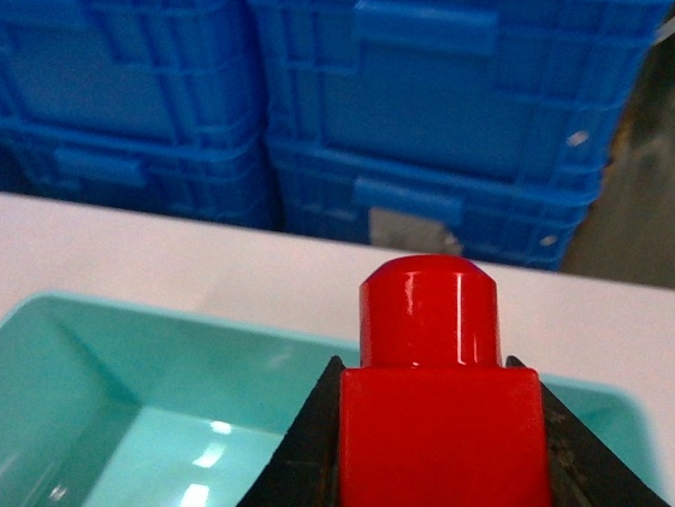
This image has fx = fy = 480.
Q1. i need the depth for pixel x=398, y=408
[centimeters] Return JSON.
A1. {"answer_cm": 7.2}

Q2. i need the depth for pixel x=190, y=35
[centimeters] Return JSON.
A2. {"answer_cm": 39.2}

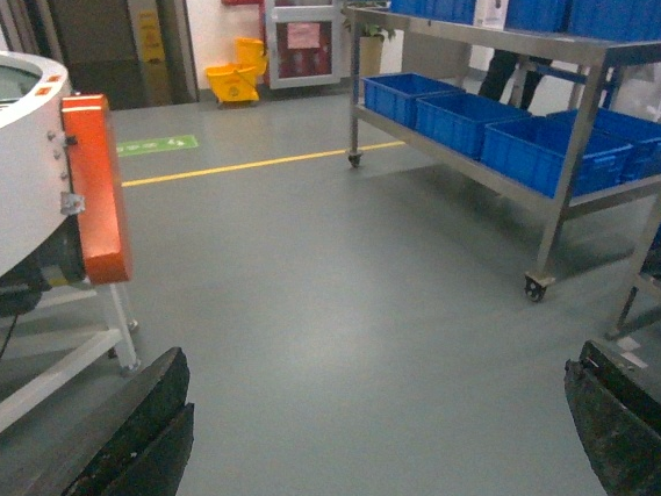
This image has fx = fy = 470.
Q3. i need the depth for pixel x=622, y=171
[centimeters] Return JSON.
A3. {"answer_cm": 168.4}

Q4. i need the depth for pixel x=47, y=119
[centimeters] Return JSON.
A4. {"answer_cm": 97.8}

